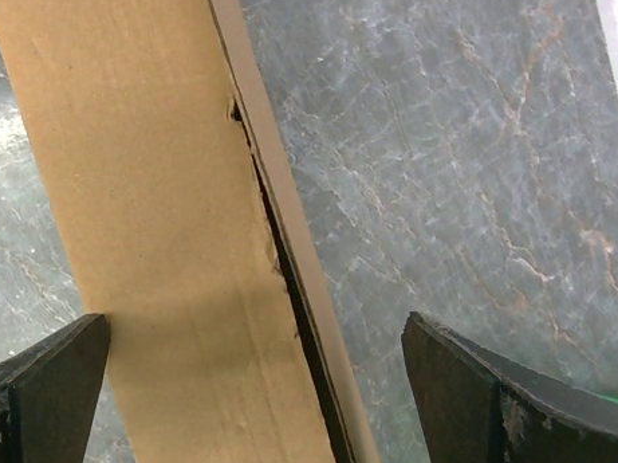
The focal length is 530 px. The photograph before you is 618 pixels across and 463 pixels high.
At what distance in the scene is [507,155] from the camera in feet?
1.34

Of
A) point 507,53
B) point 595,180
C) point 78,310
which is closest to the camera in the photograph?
point 78,310

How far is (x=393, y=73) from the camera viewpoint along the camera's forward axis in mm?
377

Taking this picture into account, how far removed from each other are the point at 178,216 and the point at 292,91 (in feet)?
0.73

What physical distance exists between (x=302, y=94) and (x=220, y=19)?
0.705 ft

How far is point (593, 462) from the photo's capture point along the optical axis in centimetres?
6.9

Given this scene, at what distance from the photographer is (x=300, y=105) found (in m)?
0.35

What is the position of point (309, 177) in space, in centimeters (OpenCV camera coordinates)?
(-0.1, -3.6, 35.8)

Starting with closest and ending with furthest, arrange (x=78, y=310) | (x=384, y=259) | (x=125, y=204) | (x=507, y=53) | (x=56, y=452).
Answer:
(x=56, y=452) → (x=125, y=204) → (x=78, y=310) → (x=384, y=259) → (x=507, y=53)

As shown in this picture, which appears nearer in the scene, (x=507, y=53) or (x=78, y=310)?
(x=78, y=310)

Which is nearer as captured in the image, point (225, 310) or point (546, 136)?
point (225, 310)

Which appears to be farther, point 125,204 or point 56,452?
point 125,204

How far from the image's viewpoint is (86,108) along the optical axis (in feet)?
0.47

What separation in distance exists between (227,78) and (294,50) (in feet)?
0.71

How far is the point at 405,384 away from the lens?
384 mm

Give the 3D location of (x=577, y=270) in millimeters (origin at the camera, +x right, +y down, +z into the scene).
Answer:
(212, 31, 433)

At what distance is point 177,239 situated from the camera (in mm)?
150

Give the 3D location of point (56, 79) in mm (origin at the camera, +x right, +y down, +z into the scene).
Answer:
(-71, -43, 143)

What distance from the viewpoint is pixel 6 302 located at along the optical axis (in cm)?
29.6

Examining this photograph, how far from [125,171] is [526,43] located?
0.36 m

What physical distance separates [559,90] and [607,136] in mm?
58

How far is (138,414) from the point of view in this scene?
0.495 ft

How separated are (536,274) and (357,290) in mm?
151
